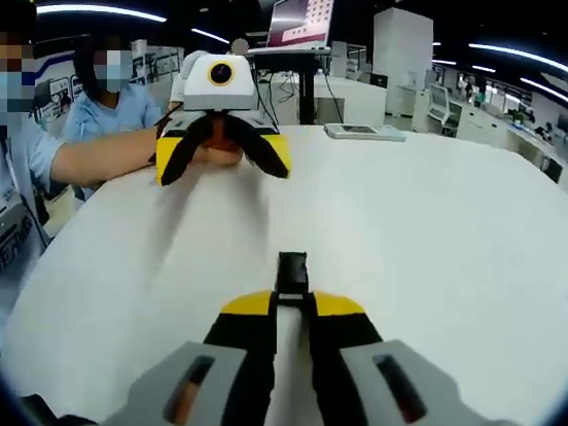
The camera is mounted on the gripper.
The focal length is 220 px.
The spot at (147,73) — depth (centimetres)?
357.2 centimetres.
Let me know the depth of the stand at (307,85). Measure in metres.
Depth: 0.668 metres.
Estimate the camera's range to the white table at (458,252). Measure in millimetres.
That's 145 millimetres.
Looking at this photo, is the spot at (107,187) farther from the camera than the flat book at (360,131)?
No.
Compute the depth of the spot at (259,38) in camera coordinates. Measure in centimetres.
406.8 centimetres, roughly.
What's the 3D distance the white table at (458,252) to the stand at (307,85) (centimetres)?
I'd say 71.9 centimetres.
